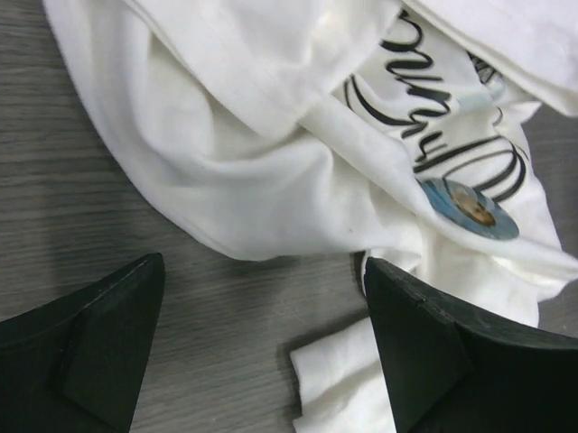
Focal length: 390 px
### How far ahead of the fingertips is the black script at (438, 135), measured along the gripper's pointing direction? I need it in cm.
About 6.5 centimetres

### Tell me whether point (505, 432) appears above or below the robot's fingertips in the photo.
Below

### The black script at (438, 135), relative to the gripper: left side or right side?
Right

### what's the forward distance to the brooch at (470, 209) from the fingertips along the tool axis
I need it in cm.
About 2.4 centimetres

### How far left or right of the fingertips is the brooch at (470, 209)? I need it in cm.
Right by 8.6 centimetres

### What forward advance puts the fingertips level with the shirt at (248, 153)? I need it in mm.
About 31 millimetres

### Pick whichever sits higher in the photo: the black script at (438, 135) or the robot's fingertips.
The black script at (438, 135)

